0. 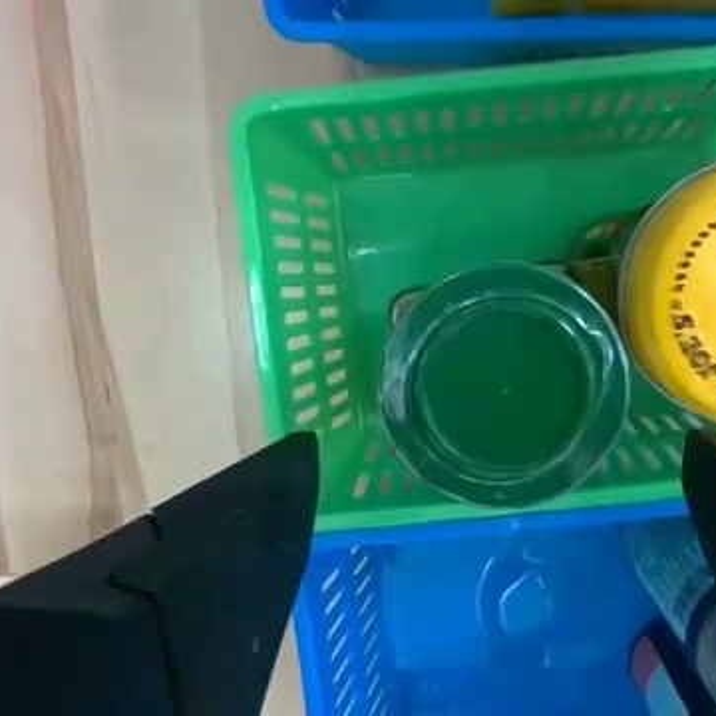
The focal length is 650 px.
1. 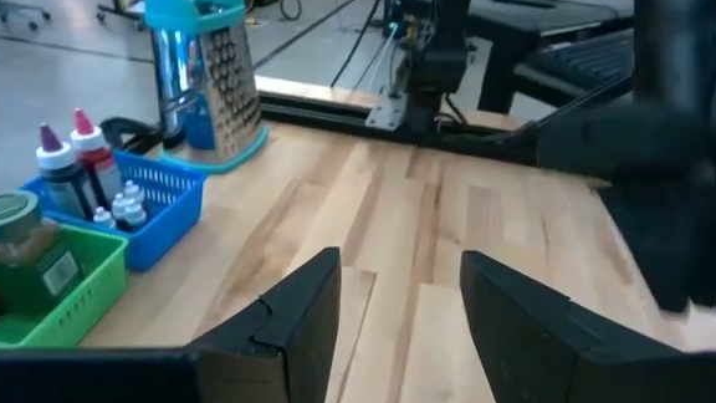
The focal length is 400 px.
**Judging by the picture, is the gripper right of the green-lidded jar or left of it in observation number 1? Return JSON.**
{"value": "right"}

